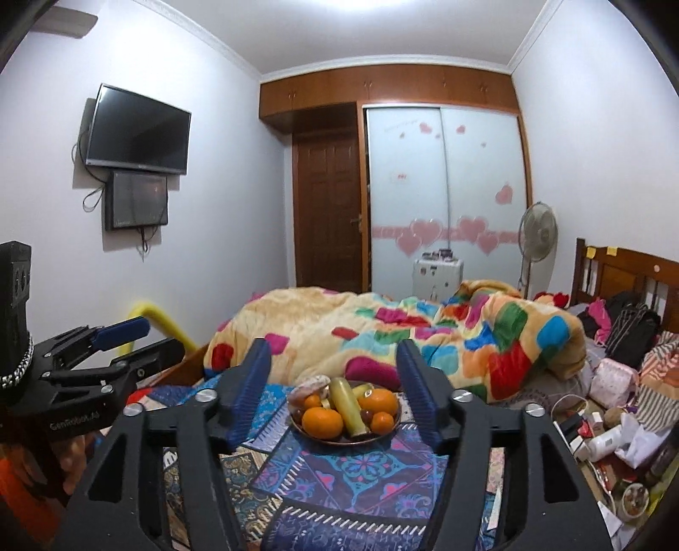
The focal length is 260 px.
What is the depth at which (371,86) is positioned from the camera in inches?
74.15

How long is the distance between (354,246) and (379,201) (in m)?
0.787

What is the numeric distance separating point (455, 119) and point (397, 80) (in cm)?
63.2

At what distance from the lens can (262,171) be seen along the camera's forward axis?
2.436m

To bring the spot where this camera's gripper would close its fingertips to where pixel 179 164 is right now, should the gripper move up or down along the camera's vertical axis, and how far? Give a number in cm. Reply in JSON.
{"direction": "up", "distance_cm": 73.7}

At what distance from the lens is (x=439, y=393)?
8.2 centimetres

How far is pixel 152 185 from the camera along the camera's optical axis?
1.115 m

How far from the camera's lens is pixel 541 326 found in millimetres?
525

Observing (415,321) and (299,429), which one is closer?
(299,429)

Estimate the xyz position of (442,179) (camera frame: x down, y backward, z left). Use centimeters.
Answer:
(-86.3, -196.2, -93.3)

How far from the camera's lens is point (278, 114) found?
2.184 metres

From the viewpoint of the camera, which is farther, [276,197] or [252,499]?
[276,197]

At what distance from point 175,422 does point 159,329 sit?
5.131 ft

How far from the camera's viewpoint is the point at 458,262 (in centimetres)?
173.6

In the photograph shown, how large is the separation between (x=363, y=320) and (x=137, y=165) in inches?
52.75

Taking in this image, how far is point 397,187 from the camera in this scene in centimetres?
209.3

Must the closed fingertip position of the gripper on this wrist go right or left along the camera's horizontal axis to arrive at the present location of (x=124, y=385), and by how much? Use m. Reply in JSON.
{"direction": "left", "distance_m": 0.109}

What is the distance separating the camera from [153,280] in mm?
1259

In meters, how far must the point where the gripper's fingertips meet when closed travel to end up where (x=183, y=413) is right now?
0.078

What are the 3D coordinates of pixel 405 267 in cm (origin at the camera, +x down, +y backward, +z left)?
(-12.0, -219.8, -63.2)

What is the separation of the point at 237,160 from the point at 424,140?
1.617m

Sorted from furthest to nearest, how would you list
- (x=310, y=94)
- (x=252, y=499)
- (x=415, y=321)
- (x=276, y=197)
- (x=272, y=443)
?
1. (x=276, y=197)
2. (x=310, y=94)
3. (x=415, y=321)
4. (x=272, y=443)
5. (x=252, y=499)

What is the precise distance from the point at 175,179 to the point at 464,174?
7.180 ft

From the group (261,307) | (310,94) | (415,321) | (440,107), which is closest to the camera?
(261,307)

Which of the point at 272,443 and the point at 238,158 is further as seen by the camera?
the point at 238,158

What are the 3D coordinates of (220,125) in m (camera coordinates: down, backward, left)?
(-1.242, -1.686, 0.886)

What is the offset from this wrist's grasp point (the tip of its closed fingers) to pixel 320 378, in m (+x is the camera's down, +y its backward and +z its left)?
(0.132, -0.307, 0.021)
